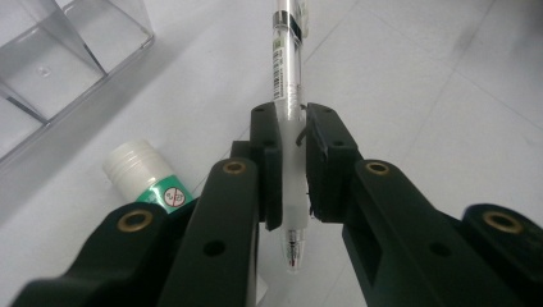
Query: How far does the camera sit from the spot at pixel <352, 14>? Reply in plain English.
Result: The distance from the camera to the spot at pixel <352, 14> is 8.4 inches.
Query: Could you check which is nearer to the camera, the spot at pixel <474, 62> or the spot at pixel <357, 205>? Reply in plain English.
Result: Checking the spot at pixel <474, 62> against the spot at pixel <357, 205>, the one with less depth is the spot at pixel <357, 205>.
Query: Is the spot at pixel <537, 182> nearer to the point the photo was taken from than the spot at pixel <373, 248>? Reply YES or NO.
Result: NO.
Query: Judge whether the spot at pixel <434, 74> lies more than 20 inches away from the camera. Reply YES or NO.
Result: NO.
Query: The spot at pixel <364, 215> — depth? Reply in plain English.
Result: The spot at pixel <364, 215> lies at roughly 2.9 inches from the camera.
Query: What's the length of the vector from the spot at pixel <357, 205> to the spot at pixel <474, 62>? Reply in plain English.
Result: The straight-line distance between the spot at pixel <357, 205> and the spot at pixel <474, 62> is 8.5 inches.
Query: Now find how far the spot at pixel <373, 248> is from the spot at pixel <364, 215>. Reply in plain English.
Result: distance from the spot at pixel <364, 215> to the spot at pixel <373, 248> is roughly 0.3 inches
